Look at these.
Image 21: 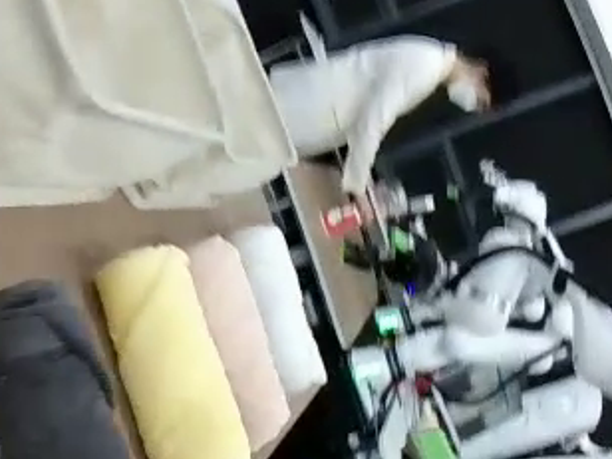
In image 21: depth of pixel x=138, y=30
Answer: Looks like 2.1 ft.
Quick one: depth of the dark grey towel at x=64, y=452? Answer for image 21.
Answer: The camera is 1.2 ft from the dark grey towel at x=64, y=452.
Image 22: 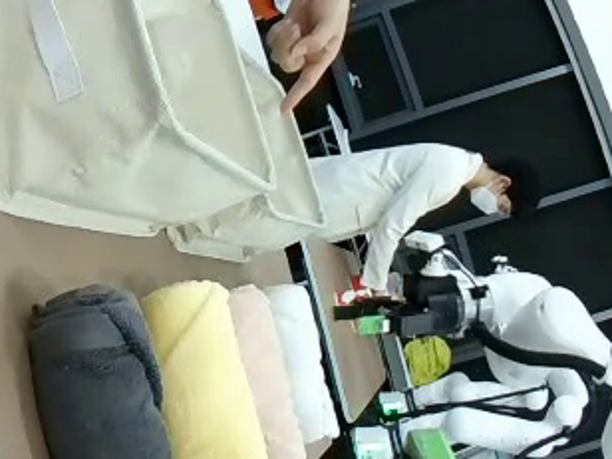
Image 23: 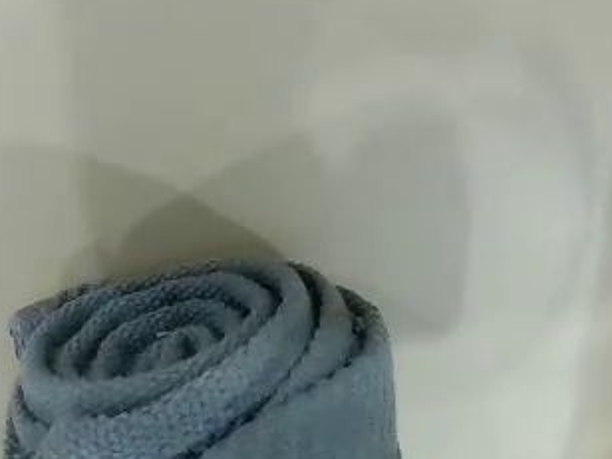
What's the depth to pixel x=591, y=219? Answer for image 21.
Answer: It's about 14.2 ft away.
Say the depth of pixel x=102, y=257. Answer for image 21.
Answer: Estimated at 2.0 ft.
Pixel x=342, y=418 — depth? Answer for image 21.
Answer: Roughly 7.0 ft.
